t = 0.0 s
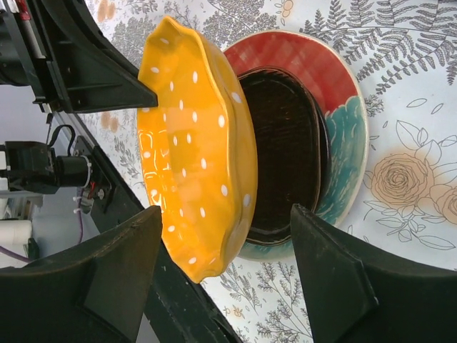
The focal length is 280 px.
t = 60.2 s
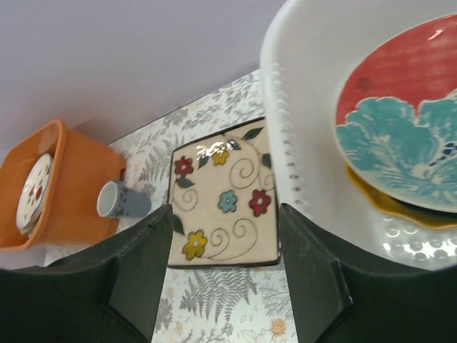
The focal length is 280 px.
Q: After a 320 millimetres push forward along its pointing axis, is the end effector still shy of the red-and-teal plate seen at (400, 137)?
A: no
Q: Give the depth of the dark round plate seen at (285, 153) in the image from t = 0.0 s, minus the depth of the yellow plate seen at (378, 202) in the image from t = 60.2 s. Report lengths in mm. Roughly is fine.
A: -86 millimetres
